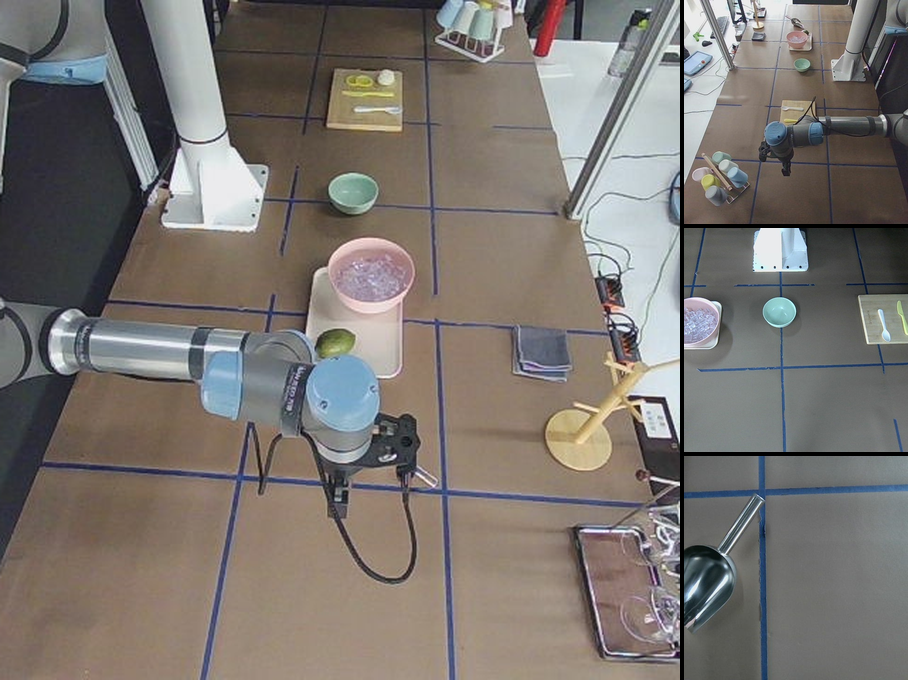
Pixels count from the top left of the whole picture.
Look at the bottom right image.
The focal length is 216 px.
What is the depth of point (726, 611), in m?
0.35
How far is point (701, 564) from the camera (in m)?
0.32
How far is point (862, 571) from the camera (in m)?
0.34
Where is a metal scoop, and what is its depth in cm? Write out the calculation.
Pixel: (699, 588)
Endpoints: (686, 548), (735, 567)
Size in the image = √((735 − 686)² + (567 − 548)²) = 53 px
True size ≈ 7.6 cm
Depth = focal length × true size ÷ size in the image = 216 × 7.6 ÷ 53 = 31.0 cm
